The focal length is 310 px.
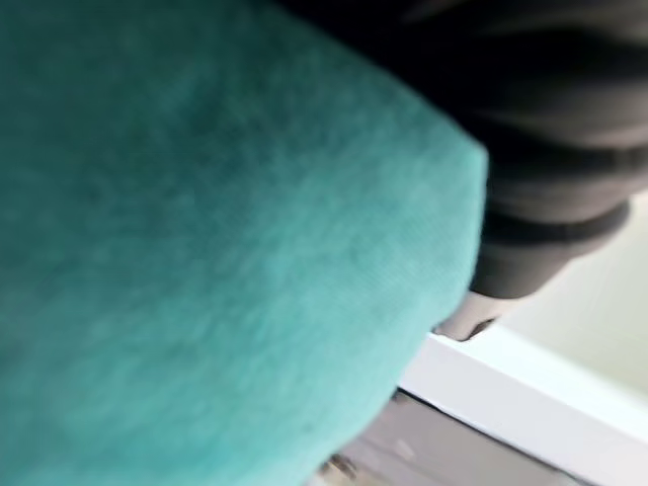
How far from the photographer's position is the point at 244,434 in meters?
0.056

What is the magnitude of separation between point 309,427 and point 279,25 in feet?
0.231

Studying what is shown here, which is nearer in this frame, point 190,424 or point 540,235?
point 190,424

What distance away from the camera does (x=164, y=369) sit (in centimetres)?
4.6

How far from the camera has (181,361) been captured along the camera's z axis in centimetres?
4.7

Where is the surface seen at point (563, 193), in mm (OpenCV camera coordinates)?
(48, -12, 64)

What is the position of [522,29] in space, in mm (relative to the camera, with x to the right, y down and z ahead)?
(29, -33, 46)

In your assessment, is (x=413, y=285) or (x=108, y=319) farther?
(x=413, y=285)

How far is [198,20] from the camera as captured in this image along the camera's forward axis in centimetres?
4.0

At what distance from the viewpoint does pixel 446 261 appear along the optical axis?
0.212 ft

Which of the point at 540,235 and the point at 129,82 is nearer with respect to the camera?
the point at 129,82

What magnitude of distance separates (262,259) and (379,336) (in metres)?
0.031

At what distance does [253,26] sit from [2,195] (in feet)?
0.124

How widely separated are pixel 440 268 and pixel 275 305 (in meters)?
0.036

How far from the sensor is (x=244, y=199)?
0.046 m

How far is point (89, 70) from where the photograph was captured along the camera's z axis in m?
0.038

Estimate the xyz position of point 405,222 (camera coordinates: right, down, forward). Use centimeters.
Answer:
(1.3, -0.5, 5.6)

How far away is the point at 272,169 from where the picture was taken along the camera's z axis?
4.6cm

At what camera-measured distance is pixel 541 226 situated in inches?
2.80

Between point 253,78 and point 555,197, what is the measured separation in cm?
6.3
